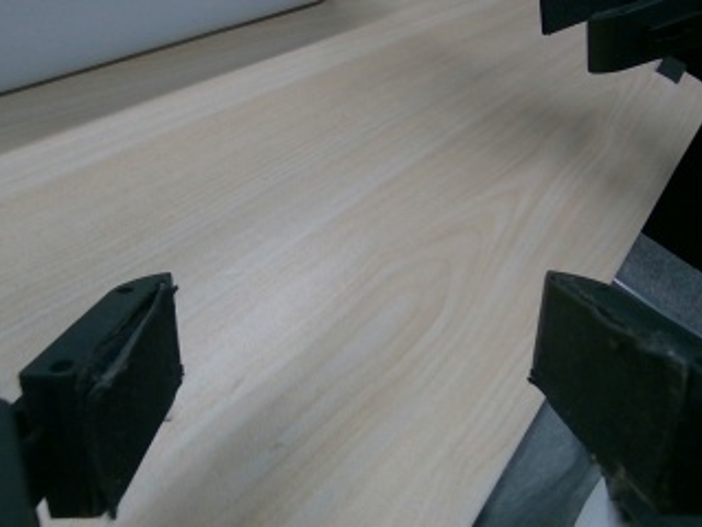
Of the two, the point at (696, 40) and the point at (27, 293), which is closest to the camera?
the point at (27, 293)
The point at (196, 409) is how far from the camera, in cm?
approximately 14.3 cm
Which is nearest the camera out of the point at (352, 106) and the point at (450, 444)?
the point at (450, 444)
How far into the scene is the point at (16, 47), counting from the camera, in cm?
approximately 17.6 cm
How far from the point at (196, 409) is the point at (27, 293), in cm?
approximately 6.7 cm
Tell me how far into the scene the point at (457, 152) sits, measured from the camera. Report lengths in cm.
approximately 26.7 cm
